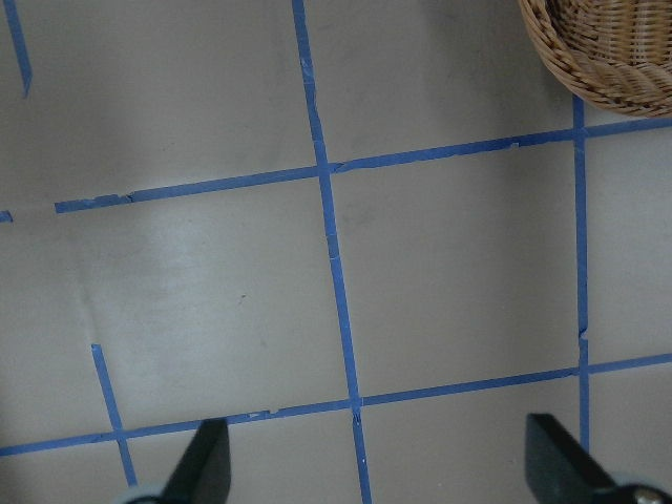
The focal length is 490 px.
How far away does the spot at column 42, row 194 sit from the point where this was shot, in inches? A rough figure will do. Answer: 17 in
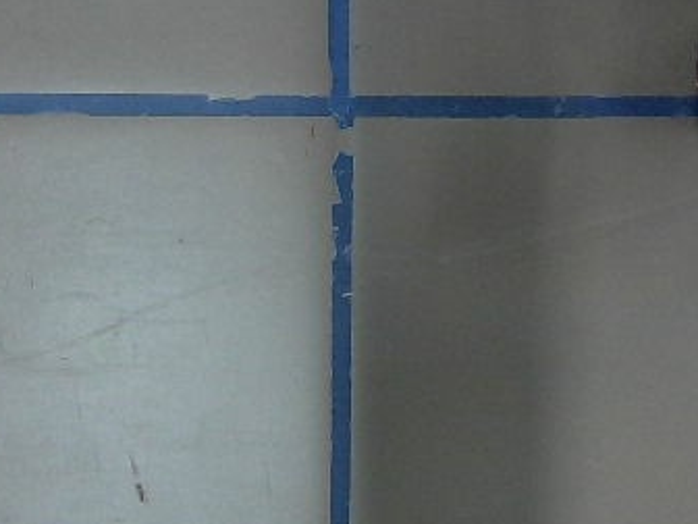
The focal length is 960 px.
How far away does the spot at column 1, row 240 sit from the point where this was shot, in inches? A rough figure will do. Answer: 18 in
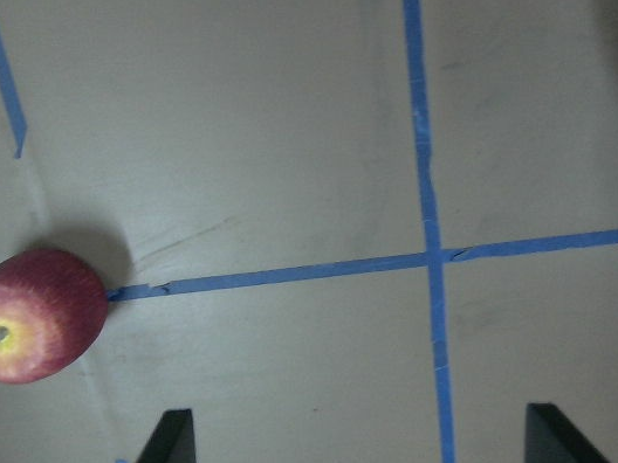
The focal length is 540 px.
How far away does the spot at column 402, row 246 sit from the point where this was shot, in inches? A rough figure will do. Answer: 14 in
